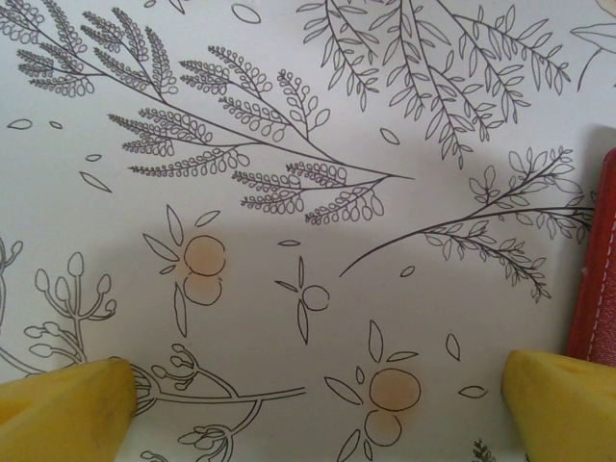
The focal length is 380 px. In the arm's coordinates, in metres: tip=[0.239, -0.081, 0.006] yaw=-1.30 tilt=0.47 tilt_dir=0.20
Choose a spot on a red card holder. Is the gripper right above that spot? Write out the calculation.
Red card holder: at (593, 327)
Spot straight below the gripper: (318, 368)
Gap right in the image ≈ 0.066 m
Gap up in the image ≈ 0.010 m
Image right, in the arm's axes = (cos(yaw), sin(yaw)) = (cos(-1.30), sin(-1.30)) = (0.267, -0.964)
Image up, in the arm's axes = (-sin(yaw), cos(yaw)) = (0.964, 0.267)
Move = gap right × image right + gap up × image up = 0.066 × (0.267, -0.964) + 0.010 × (0.964, 0.267) = (0.027, -0.061) m
New position = tip + move = (0.239, -0.081) + (0.027, -0.061) = (0.266, -0.142) m
Distance to move = √(0.027² + (-0.061)²) = 0.067 m
Lined up (within 0.02 m)? 0.067 ≥ 0.02, so no
